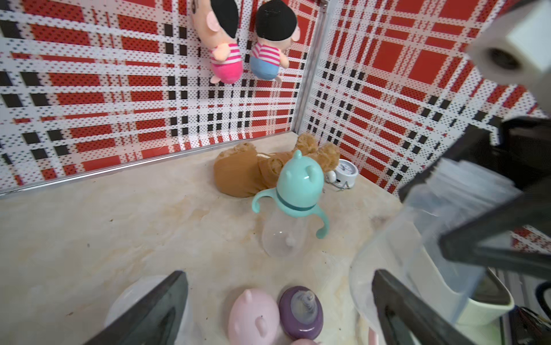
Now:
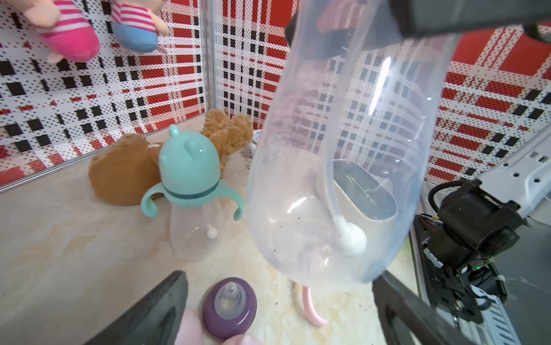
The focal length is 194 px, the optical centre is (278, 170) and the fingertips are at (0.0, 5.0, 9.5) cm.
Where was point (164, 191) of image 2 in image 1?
[275, 197]
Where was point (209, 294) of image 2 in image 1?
[285, 292]
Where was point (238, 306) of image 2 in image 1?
[310, 315]
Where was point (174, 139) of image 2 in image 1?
[297, 161]
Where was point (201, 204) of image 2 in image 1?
[298, 216]
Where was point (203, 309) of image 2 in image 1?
[280, 302]
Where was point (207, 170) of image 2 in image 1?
[314, 191]
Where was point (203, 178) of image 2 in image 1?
[308, 197]
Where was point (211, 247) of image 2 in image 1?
[288, 253]
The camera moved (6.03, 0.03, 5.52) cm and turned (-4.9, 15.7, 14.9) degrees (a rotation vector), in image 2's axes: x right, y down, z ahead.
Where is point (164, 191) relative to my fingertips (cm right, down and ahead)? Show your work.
In image 1: (275, 197)
Lens distortion: small
Corrected for the turn = (275, 197) rotated by (4.9, -15.7, -14.9) degrees = (226, 188)
Disparity in x = 226 - 164 = 62 px
Pixels from centre = 226 - 278 = -52 px
Depth = (focal length * move right - pixels from centre * move ahead) / disparity = (194 * 6.03 - (-52) * 5.52) / 62 = (1169.82 - (-287.04)) / 62 = 1456.86 / 62 = 23.5 cm
Right of the camera ~ -13.9 cm
Down from the camera ~ 2.4 cm
From the fingertips = (right, down, depth) - fingertips = (-13.9, 2.4, 23.5) - (0.0, 5.0, 9.5) = (-13.9, -2.6, 14.0) cm
Between the fingers? no
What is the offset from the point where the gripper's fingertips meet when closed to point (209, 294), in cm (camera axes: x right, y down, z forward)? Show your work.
In image 1: (285, 292)
Lens distortion: small
Corrected for the turn = (285, 292) rotated by (4.9, -15.7, -14.9) degrees = (261, 272)
Disparity in x = 261 - 209 = 52 px
Pixels from centre = 261 - 278 = -17 px
Depth = (focal length * move right - pixels from centre * move ahead) / disparity = (194 * 6.03 - (-17) * 5.52) / 52 = (1169.82 - (-93.84)) / 52 = 1263.66 / 52 = 24.3 cm
Right of the camera ~ -8.6 cm
Down from the camera ~ 14.6 cm
From the fingertips = (right, down, depth) - fingertips = (-8.6, 14.6, 24.3) - (0.0, 5.0, 9.5) = (-8.6, 9.6, 14.8) cm
Between the fingers? no
